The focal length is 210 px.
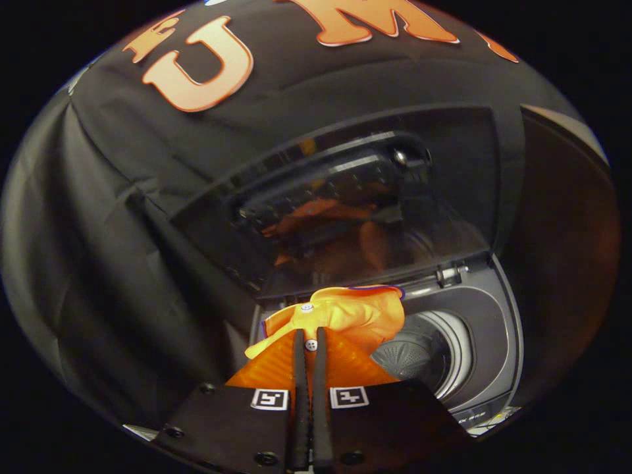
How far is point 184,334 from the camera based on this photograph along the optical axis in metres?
0.51

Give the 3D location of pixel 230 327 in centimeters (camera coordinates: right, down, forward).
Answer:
(-32.7, 40.0, 70.0)

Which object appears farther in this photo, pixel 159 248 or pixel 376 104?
pixel 159 248

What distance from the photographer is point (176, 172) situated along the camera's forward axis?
1.759 feet

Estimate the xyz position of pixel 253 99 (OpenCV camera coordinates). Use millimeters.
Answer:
(-146, -382, 386)

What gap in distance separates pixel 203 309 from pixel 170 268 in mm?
204

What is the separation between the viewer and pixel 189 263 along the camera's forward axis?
2.170 feet

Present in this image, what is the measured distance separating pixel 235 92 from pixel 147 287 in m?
0.67

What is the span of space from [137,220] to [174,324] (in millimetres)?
385

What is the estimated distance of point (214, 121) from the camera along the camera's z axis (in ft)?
1.41

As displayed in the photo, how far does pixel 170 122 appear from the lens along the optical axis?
0.41 meters

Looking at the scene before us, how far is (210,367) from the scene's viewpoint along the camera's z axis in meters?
0.52

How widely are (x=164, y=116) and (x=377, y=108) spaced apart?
1.925 ft

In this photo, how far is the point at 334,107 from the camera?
40.3cm

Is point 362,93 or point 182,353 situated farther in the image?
point 182,353

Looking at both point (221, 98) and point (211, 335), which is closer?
point (221, 98)

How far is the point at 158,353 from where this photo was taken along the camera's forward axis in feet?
1.29
